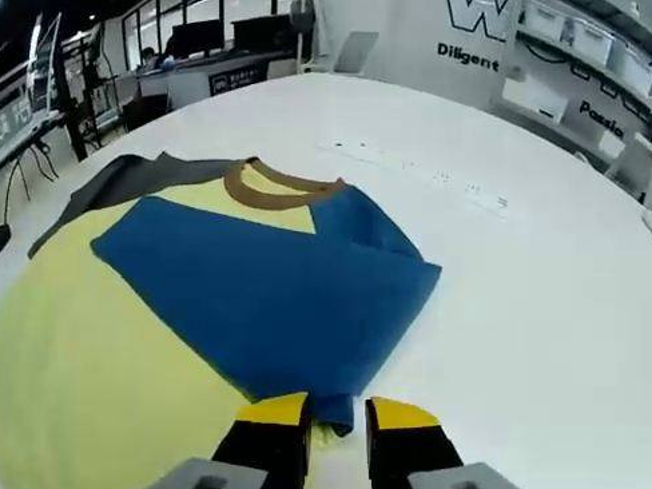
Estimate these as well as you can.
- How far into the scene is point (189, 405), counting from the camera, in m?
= 0.127
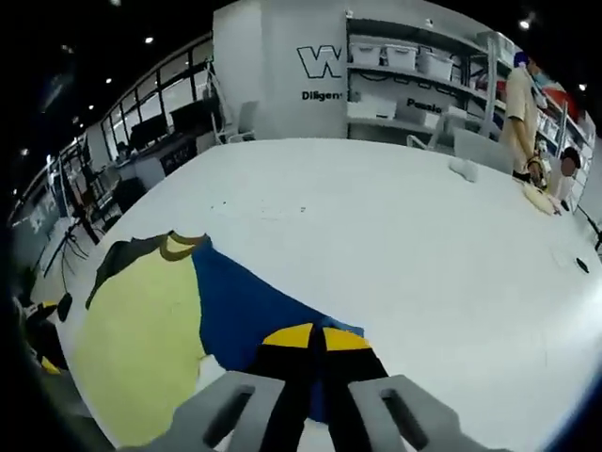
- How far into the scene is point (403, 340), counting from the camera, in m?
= 0.199
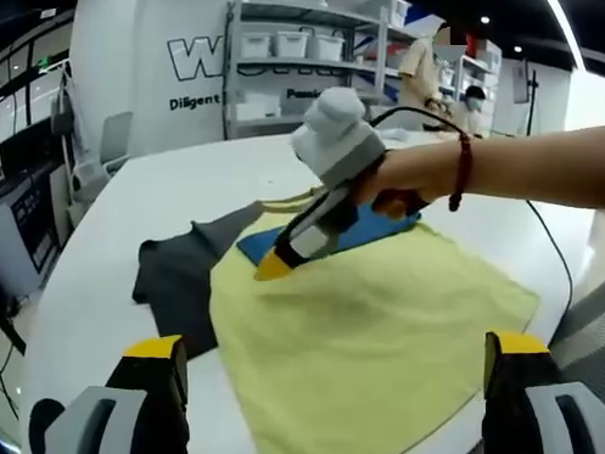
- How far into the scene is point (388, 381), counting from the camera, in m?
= 0.181
